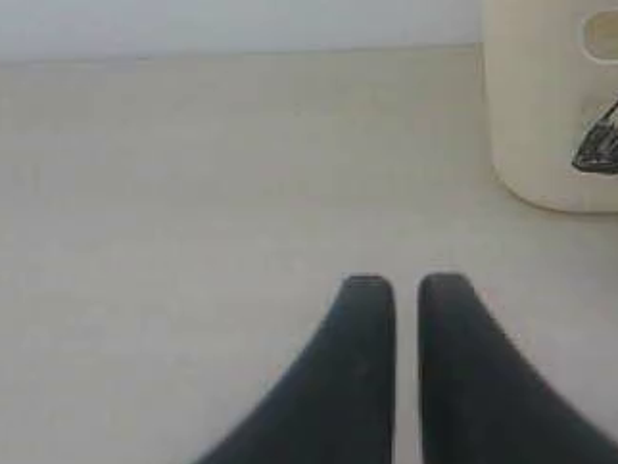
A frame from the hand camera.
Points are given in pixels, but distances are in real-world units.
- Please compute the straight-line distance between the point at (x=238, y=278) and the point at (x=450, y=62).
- About 25.8 centimetres.
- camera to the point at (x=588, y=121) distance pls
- About 42.7 centimetres.
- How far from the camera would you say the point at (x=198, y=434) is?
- About 38.0 centimetres.
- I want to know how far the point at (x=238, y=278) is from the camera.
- About 45.6 centimetres.
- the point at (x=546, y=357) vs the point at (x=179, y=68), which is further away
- The point at (x=179, y=68).
